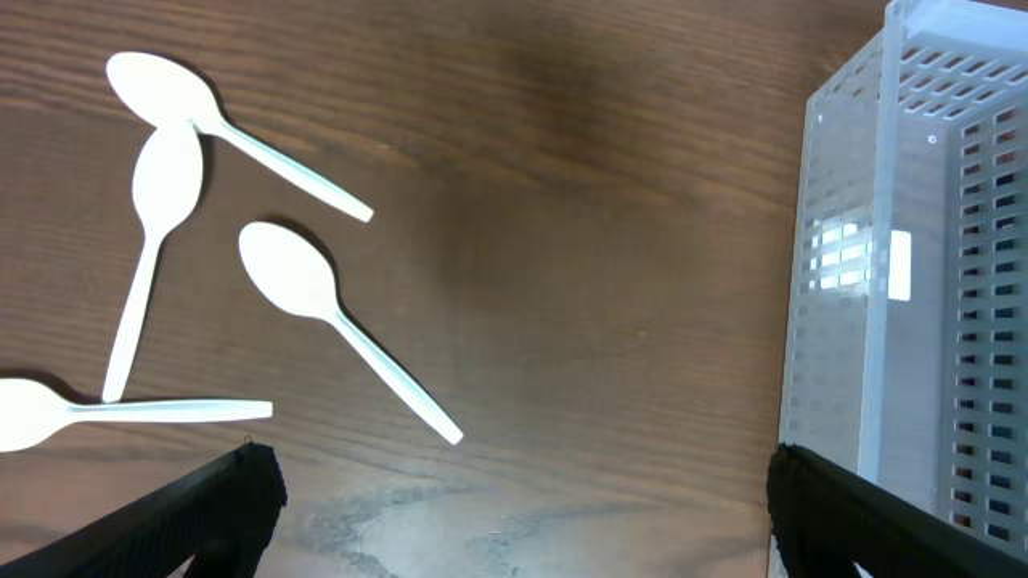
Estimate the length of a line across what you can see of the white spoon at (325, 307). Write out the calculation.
Actual size ~ 17.4 cm
Opposite edges: (244, 227), (458, 440)
Apparent size = sqrt((458 - 244)**2 + (440 - 227)**2) = 302 px
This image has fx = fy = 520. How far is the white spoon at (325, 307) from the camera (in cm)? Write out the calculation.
Distance = focal length * actual size / apparent size = 520 * 17.4 / 302 = 30.0 cm
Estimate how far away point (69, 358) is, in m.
0.286
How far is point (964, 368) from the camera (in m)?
0.312
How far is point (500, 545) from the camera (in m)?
0.295
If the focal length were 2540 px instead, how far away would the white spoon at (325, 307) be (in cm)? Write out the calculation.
Distance = focal length * actual size / apparent size = 2540 * 17.4 / 302 = 146.3 cm
